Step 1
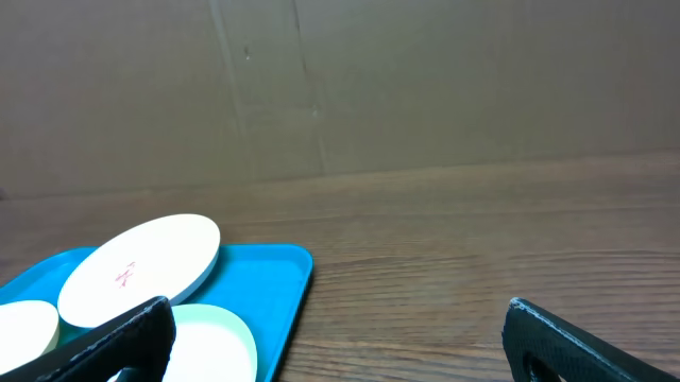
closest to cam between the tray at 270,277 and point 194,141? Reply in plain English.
Between the tray at 270,277 and point 194,141, the lens is nearest to the tray at 270,277.
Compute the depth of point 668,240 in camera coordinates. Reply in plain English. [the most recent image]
Measured from the camera, point 668,240 is 349 millimeters away.
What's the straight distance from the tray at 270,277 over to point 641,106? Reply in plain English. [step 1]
The segment joining the tray at 270,277 and point 641,106 has a length of 575 millimeters.
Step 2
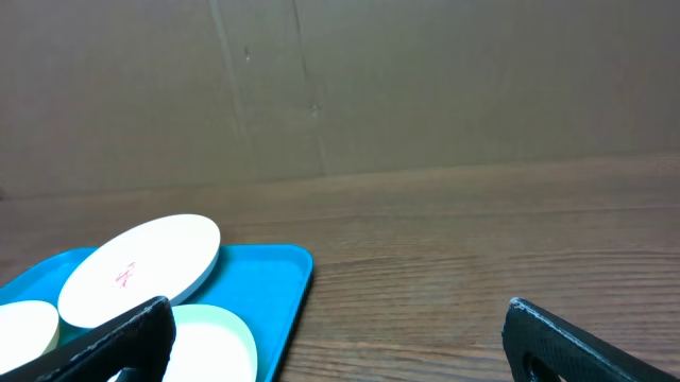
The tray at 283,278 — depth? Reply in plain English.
The distance from the camera to the tray at 283,278 is 390 millimeters.
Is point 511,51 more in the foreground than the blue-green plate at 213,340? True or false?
false
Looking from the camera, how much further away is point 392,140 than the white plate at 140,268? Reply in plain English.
With the white plate at 140,268 set to zero depth, point 392,140 sits at 160 millimeters.
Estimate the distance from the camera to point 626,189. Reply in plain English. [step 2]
The distance between the camera and point 626,189 comes out to 443 millimeters.
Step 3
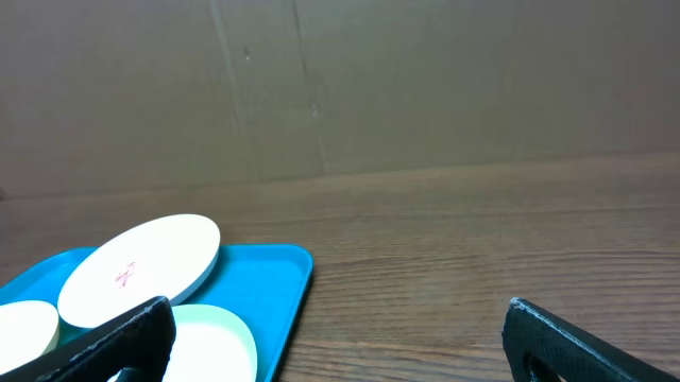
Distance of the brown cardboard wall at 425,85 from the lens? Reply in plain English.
Along the camera's viewing axis, the brown cardboard wall at 425,85 is 546 millimeters out.
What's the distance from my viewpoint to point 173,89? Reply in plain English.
The distance between the lens and point 173,89 is 636 millimeters.
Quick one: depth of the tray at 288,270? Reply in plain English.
In this image, the depth of the tray at 288,270 is roughly 402 millimeters.
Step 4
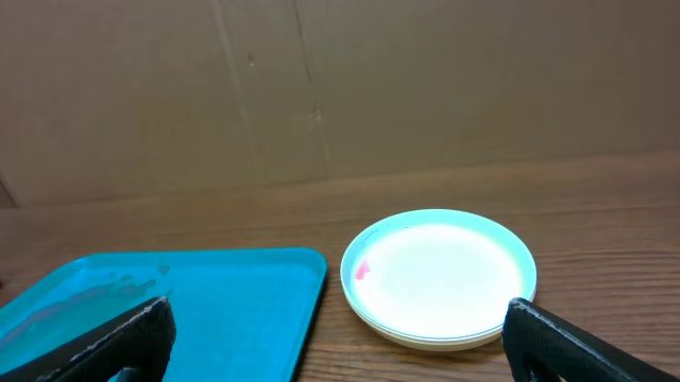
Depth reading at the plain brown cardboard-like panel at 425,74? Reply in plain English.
Relative to the camera, the plain brown cardboard-like panel at 425,74 sits at a depth of 539 millimeters.
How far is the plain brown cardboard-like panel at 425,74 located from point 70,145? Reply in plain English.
The plain brown cardboard-like panel at 425,74 and point 70,145 sit about 764 millimeters from each other.
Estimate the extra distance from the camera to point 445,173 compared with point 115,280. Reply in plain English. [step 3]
Subtracting the depth of point 115,280 from that of point 445,173 gives 151 millimeters.
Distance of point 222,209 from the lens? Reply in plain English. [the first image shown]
The distance from the camera to point 222,209 is 585 millimeters.
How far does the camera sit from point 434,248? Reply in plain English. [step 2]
Point 434,248 appears at a camera distance of 400 millimeters.
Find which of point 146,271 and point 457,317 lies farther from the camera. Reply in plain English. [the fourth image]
As for point 146,271 and point 457,317, the farther away is point 146,271.
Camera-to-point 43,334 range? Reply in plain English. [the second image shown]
Along the camera's viewing axis, point 43,334 is 355 millimeters out.
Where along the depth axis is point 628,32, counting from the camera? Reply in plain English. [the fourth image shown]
The image puts point 628,32 at a depth of 460 millimeters.
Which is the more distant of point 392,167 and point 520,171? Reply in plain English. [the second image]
Looking at point 392,167 and point 520,171, the one further back is point 392,167.
